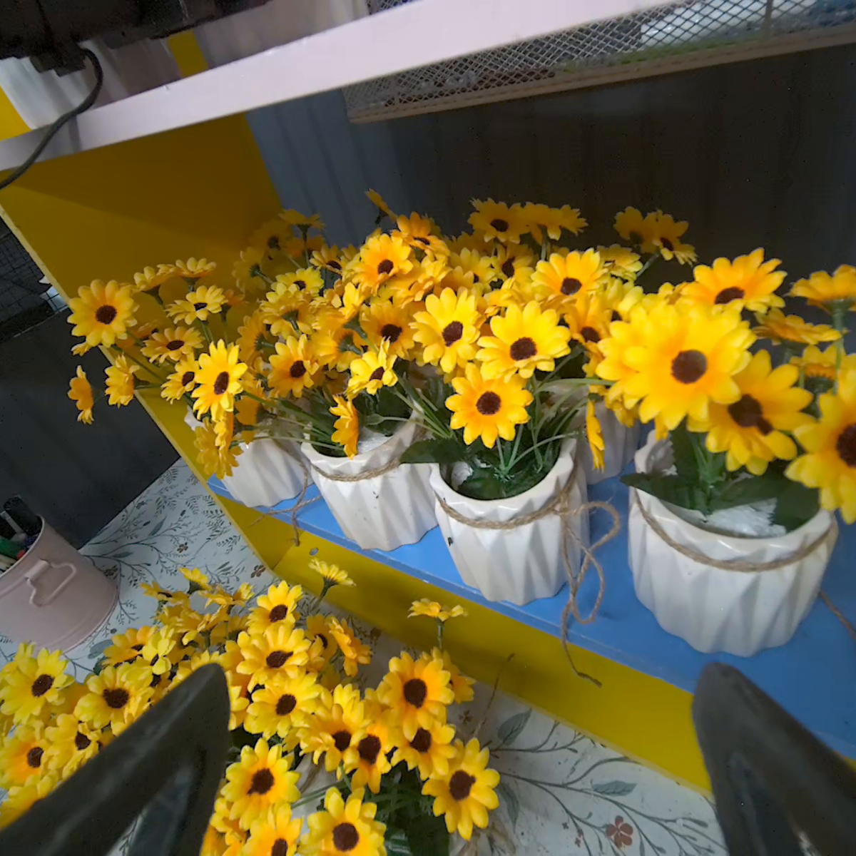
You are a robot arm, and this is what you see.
Where is the sunflower pots located at x=514, y=544 left-right relative to the gripper fingers, and how far? Measure in millimeters.
22 mm right.
Is the gripper going to be short of the sunflower pots located at x=514, y=544 even after moving 58 mm in the direction it points? (yes/no)
Yes.
